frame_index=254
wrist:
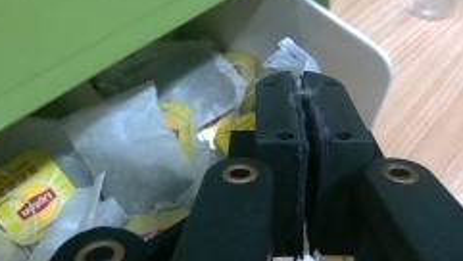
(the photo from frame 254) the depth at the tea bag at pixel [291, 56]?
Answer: 14.5 centimetres
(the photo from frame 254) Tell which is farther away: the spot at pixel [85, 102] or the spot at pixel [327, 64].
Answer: the spot at pixel [85, 102]
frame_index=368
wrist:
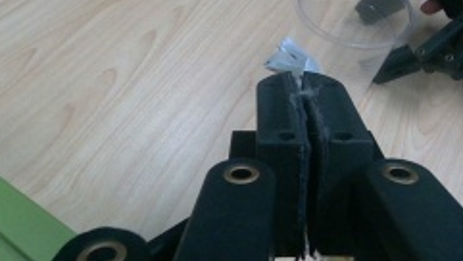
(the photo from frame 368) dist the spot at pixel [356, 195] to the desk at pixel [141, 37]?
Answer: 29.1 centimetres
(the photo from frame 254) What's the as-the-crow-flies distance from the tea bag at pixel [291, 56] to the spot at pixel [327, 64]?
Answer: 2.3 centimetres
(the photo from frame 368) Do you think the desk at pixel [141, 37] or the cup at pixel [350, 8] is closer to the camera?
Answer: the cup
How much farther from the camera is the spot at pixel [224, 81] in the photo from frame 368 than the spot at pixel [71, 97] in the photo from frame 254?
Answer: 12.4 centimetres
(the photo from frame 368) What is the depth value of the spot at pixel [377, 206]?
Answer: 6.8 centimetres
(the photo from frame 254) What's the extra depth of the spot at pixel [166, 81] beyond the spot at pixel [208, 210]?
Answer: 12.6 centimetres
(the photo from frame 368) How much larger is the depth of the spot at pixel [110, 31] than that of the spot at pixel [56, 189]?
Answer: 7.4 centimetres
